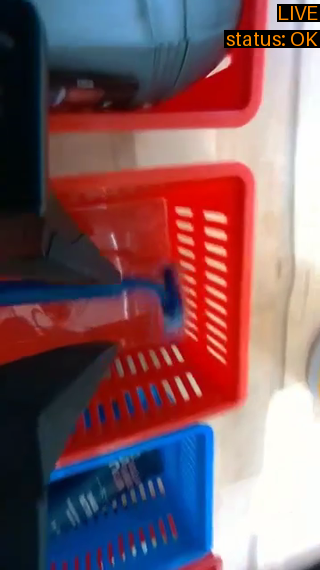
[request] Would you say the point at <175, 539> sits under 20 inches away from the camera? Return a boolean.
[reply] true
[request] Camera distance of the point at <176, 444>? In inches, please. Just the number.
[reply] 7.5
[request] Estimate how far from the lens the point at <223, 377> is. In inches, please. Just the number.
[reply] 5.8
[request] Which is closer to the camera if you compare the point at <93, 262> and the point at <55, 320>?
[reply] point at <93, 262>
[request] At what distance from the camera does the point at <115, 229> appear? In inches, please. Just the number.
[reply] 5.8
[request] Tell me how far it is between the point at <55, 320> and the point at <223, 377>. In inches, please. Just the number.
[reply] 3.7
